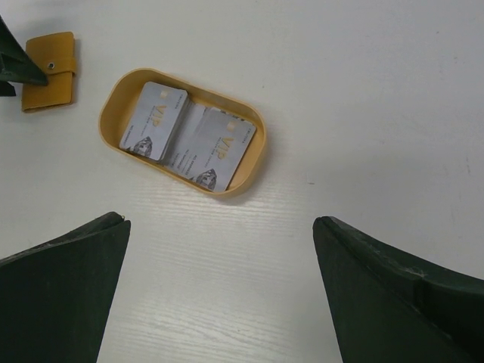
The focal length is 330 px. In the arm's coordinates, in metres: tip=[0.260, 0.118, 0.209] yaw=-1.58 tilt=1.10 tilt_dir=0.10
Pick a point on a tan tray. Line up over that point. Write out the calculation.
Tan tray: at (117, 111)
Where the gripper would land: (263, 237)
Error right in the image ≈ -0.166 m
Error up in the image ≈ 0.145 m
Image right, in the arm's axes = (cos(yaw), sin(yaw)) = (cos(-1.58), sin(-1.58)) = (-0.009, -1.000)
Image up, in the arm's axes = (-sin(yaw), cos(yaw)) = (1.000, -0.009)
Move = error right × image right + error up × image up = -0.166 × (-0.009, -1.000) + 0.145 × (1.000, -0.009) = (0.146, 0.165) m
Goal = tip + move = (0.260, 0.118) + (0.146, 0.165) = (0.406, 0.283) m
Distance to move = √(0.146² + 0.165²) = 0.220 m
Already lined up (within 0.02 m)? 0.220 ≥ 0.02, so no
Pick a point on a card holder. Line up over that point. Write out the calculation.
Card holder: at (48, 48)
Where the gripper would land: (263, 237)
Error right in the image ≈ -0.283 m
Error up in the image ≈ 0.250 m
Image right, in the arm's axes = (cos(yaw), sin(yaw)) = (cos(-1.58), sin(-1.58)) = (-0.009, -1.000)
Image up, in the arm's axes = (-sin(yaw), cos(yaw)) = (1.000, -0.009)
Move = error right × image right + error up × image up = -0.283 × (-0.009, -1.000) + 0.250 × (1.000, -0.009) = (0.253, 0.281) m
Goal = tip + move = (0.260, 0.118) + (0.253, 0.281) = (0.513, 0.399) m
Distance to move = √(0.253² + 0.281²) = 0.378 m
Already lined up (within 0.02 m)? 0.378 ≥ 0.02, so no
